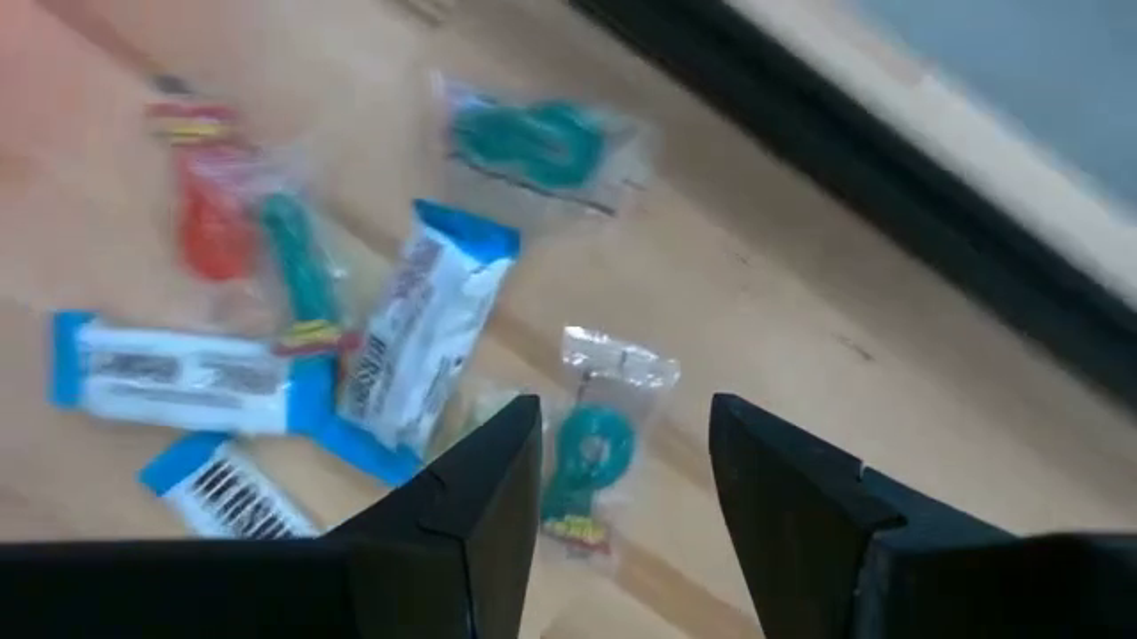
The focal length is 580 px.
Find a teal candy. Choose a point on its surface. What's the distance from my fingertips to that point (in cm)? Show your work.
Where the fingertips would meet: pixel (637, 418), depth ~ 10.9 cm
Teal candy: pixel (587, 476), depth ~ 18.6 cm
Forward = object depth - fingertip depth = 18.6 - 10.9 = 7.7 cm
Right of the fingertips ~ -0.9 cm
Down from the fingertips ~ 3.2 cm
Distance = sqrt(forward**2 + right**2 + down**2) = sqrt(7.7**2 + (-0.9)**2 + 3.2**2) = 8.4 cm
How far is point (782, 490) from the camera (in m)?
0.076
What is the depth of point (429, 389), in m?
0.171
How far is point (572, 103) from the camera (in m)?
0.171
